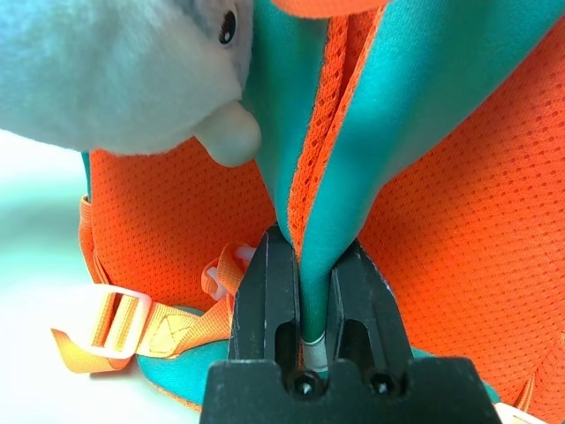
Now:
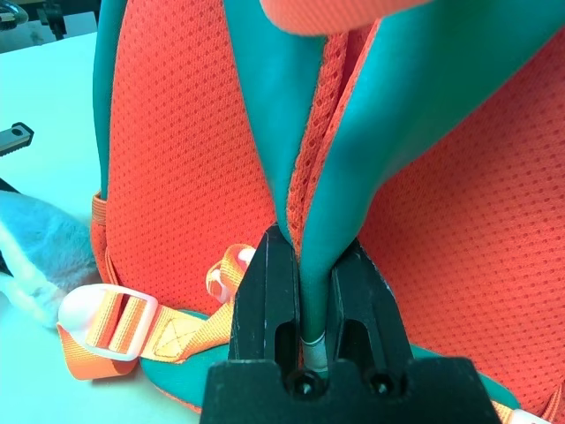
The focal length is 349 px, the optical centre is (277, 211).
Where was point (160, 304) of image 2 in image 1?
[154, 301]
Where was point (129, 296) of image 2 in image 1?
[122, 295]
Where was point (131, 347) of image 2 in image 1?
[127, 345]
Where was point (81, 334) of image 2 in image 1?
[76, 334]
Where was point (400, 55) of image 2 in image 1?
moved
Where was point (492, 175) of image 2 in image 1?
[473, 174]
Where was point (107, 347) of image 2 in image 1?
[102, 346]
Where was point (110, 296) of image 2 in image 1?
[104, 296]
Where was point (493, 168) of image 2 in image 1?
[473, 168]
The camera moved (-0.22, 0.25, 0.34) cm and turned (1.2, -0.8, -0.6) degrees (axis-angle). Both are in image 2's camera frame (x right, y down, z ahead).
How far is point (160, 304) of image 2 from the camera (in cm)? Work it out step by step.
Same point in image 1: (154, 301)
Lens distortion: small
Corrected for the turn = (154, 301) rotated by (-1.2, 0.8, 0.6) degrees = (158, 307)
Disparity in y = 307 - 304 = 3 px, too small to triangulate
Estimated depth ≈ 16.6 cm
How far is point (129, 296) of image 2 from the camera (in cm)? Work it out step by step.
Same point in image 1: (122, 295)
Lens distortion: small
Corrected for the turn = (122, 295) rotated by (-1.2, 0.8, 0.6) degrees = (126, 301)
Disparity in y = 301 - 296 = 5 px, too small to triangulate
Estimated depth ≈ 16.5 cm
